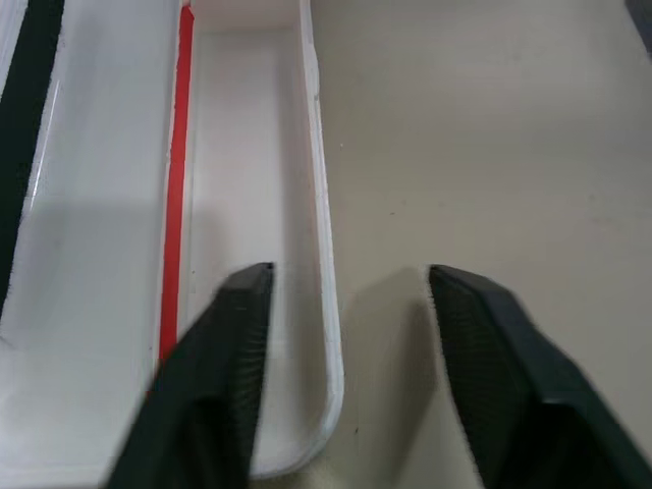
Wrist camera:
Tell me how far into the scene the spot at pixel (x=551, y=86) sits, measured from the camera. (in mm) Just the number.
129

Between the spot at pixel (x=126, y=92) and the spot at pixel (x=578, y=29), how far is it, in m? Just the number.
0.155

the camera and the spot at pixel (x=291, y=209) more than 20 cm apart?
nope

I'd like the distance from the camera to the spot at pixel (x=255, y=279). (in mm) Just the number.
89

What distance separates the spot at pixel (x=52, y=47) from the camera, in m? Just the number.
0.132

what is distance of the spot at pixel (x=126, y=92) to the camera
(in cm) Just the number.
12.9

